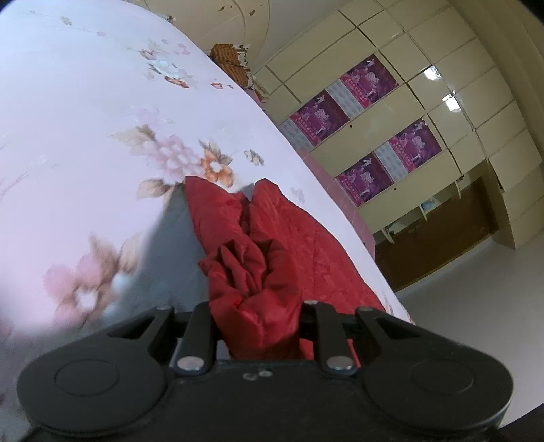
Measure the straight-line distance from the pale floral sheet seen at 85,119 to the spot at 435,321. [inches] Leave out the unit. 130.7
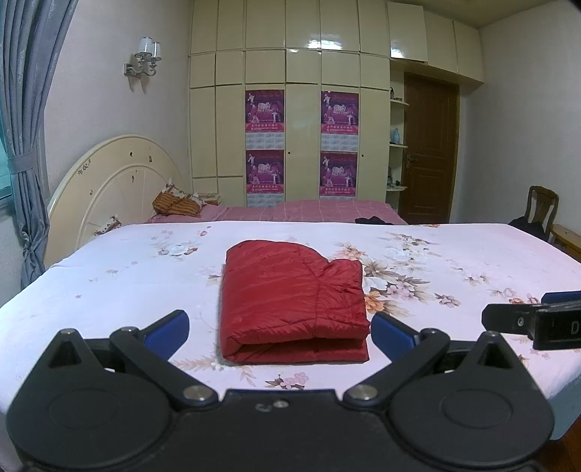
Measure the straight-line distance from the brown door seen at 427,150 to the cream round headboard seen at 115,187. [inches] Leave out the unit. 132.8
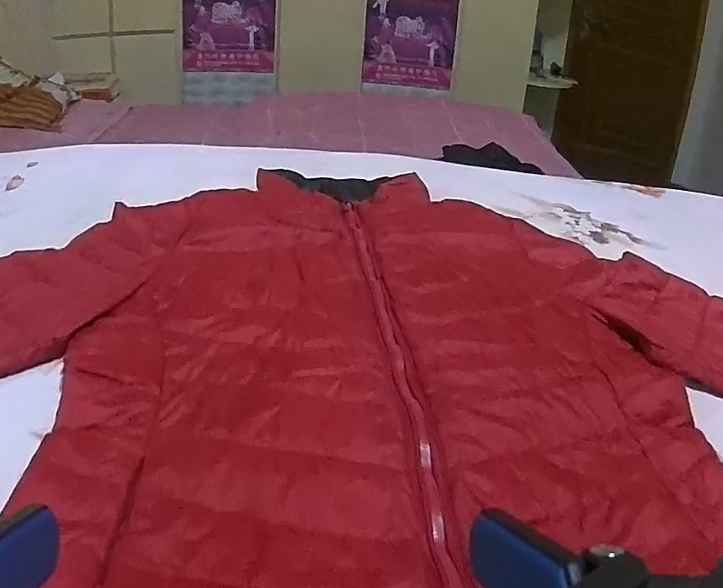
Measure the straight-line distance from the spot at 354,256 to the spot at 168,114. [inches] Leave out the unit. 64.9
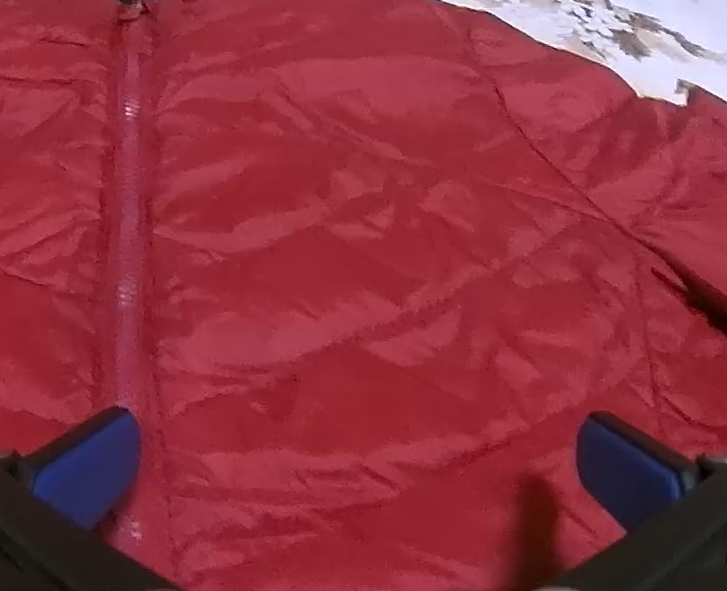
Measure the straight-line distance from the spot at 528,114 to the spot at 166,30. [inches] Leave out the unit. 6.8
